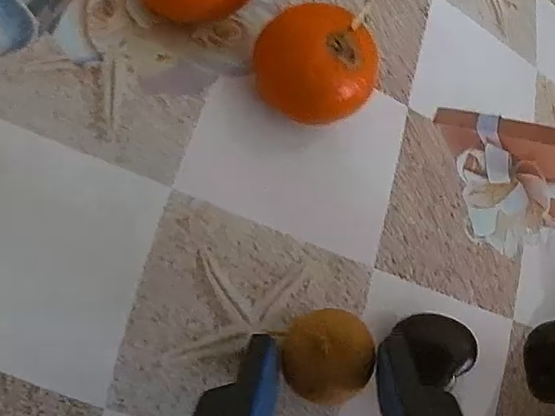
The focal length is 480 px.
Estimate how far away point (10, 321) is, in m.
0.101
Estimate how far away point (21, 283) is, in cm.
10.4
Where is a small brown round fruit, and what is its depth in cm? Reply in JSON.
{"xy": [327, 355], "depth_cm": 11.8}
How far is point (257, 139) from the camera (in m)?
0.142
